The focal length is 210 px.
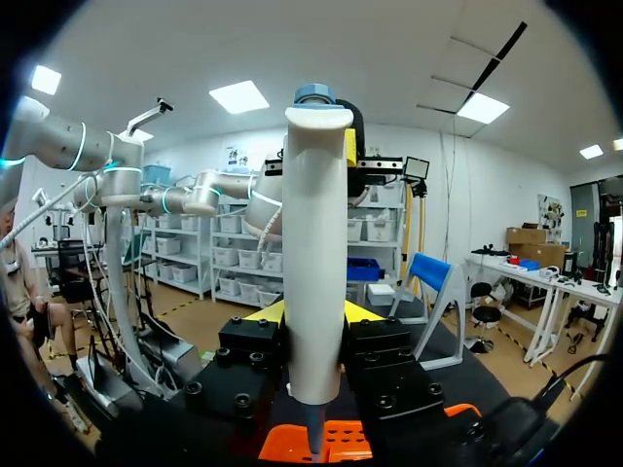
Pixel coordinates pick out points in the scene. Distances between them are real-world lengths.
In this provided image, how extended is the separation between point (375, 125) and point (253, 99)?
173.4 cm

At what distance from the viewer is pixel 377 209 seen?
2.441m

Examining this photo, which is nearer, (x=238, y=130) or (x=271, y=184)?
(x=271, y=184)

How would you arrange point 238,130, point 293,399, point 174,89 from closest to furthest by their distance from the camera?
point 293,399
point 174,89
point 238,130

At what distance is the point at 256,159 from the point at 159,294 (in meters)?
2.584

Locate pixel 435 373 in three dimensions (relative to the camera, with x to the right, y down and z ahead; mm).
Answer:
(289, 352, 337)

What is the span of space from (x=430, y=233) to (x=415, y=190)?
74.3 cm

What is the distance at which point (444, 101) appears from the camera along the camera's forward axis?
1753mm

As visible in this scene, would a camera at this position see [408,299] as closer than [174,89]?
Yes

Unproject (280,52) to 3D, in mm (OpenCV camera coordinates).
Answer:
(-315, -1580, 1329)

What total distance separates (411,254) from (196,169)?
371.1 centimetres

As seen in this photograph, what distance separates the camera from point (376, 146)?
2662mm

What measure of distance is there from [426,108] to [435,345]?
2636mm

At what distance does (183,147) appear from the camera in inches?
124.88

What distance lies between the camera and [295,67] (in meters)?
1.576

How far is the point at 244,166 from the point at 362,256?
7.176 feet

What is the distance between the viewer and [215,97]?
1919mm

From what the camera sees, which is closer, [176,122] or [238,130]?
[176,122]

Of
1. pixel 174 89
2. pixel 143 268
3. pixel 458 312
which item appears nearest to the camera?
pixel 458 312

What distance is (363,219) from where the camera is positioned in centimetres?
212.4

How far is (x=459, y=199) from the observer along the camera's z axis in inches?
97.29

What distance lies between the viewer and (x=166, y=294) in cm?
237.3

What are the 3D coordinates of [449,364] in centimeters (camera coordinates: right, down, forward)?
(33.7, 34.6, 34.8)
